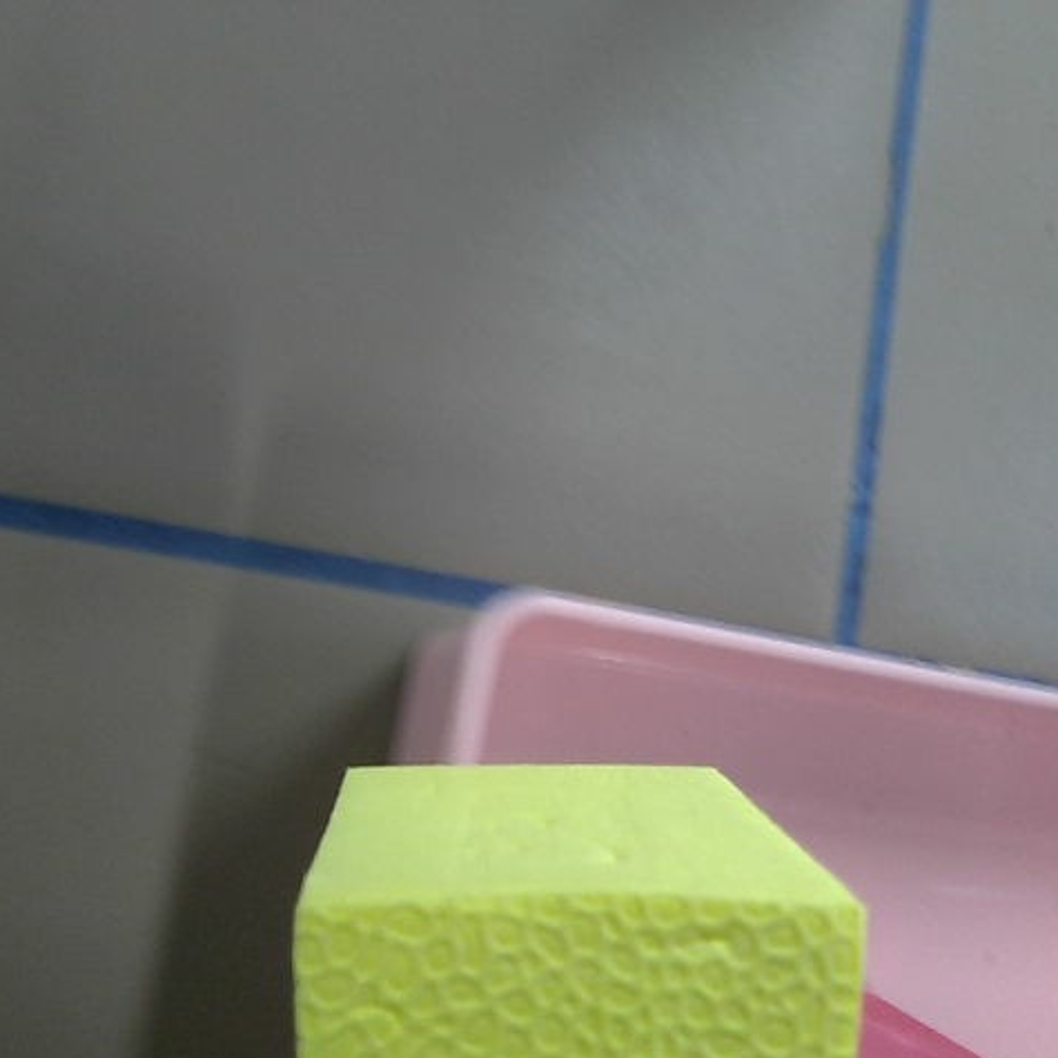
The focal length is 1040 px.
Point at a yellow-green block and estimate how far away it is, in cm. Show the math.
Location: (502, 914)
Edges: (297, 917), (863, 917)
Size in the image = 863 − 297 = 566 px
Physical size ≈ 5.7 cm
Distance = focal length × physical size ÷ size in the image = 1040 × 5.7 ÷ 566 = 10.5 cm
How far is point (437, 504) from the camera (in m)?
0.342
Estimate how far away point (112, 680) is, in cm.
31.1
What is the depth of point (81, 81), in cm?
32.1
